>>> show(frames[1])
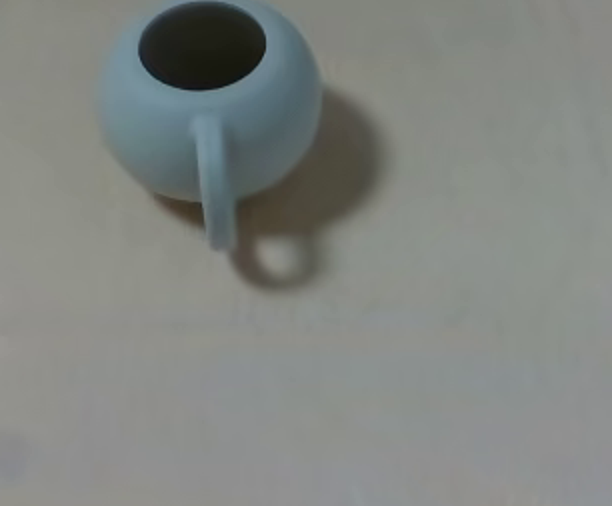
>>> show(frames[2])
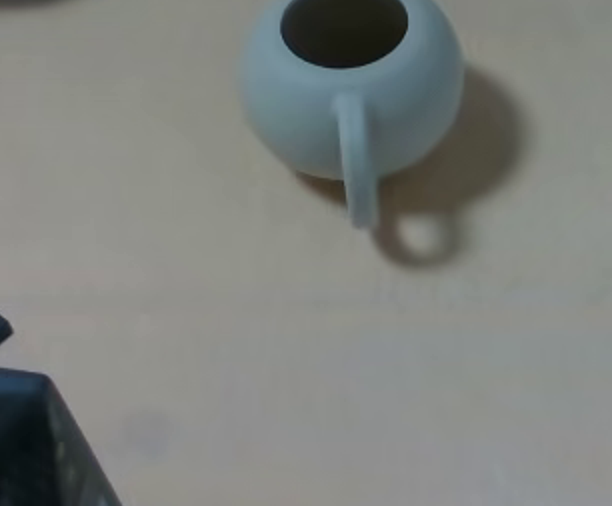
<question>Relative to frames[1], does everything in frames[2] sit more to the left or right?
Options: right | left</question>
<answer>right</answer>
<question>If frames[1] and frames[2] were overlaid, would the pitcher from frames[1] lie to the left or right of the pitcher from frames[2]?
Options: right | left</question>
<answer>left</answer>
